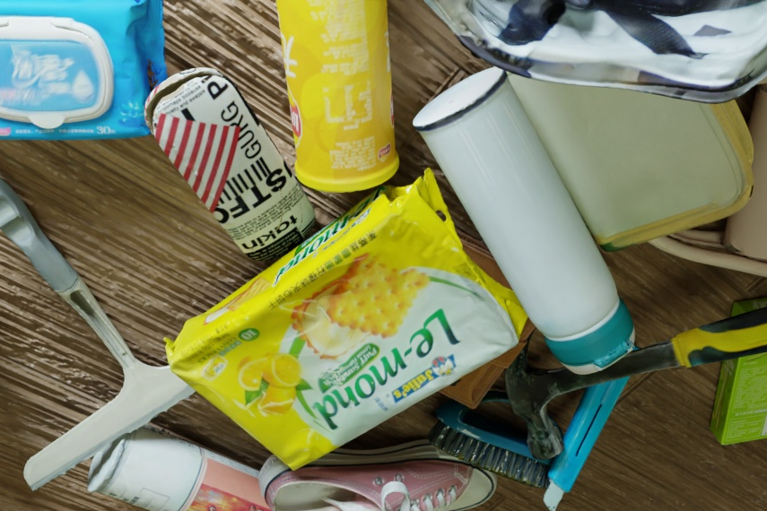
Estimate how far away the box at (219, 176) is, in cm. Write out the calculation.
Opposite edges: (169, 76), (289, 250)
Actual size across the view ≈ 14.2 cm
Size in pixels = √((289 − 169)² + (250 − 76)²) = 211 px
Focal length ≈ 820 px
Distance = focal length × actual size / size in pixels = 820 × 14.2 / 211 = 55.2 cm
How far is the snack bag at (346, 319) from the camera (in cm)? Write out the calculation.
Opposite edges: (172, 372), (440, 191)
Actual size across the view ≈ 24.3 cm
Size in pixels = √((440 − 172)² + (372 − 191)²) = 323 px
Distance = focal length × actual size / size in pixels = 820 × 24.3 / 323 = 61.7 cm
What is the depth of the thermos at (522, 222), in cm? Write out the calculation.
Opposite edges: (453, 85), (617, 359)
Actual size across the view ≈ 22.1 cm
Size in pixels = √((617 − 453)² + (359 − 85)²) = 319 px
Distance = focal length × actual size / size in pixels = 820 × 22.1 / 319 = 56.8 cm
